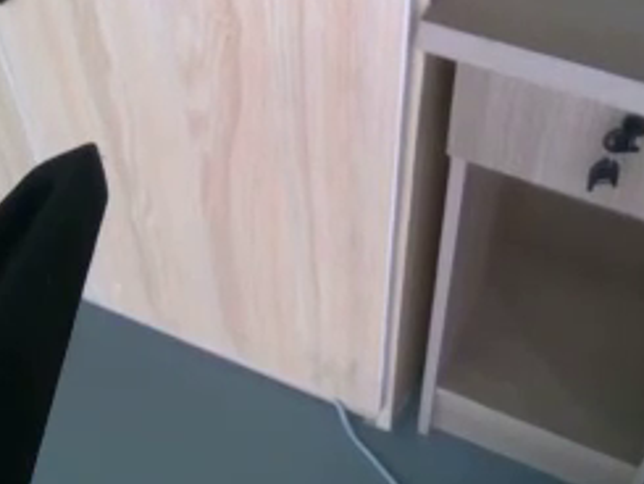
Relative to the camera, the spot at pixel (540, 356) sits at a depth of 109.1cm.
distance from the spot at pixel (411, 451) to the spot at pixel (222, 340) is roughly 28.5cm
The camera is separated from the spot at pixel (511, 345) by 109.9cm.
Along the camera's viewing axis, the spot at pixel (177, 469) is 112.7cm out.
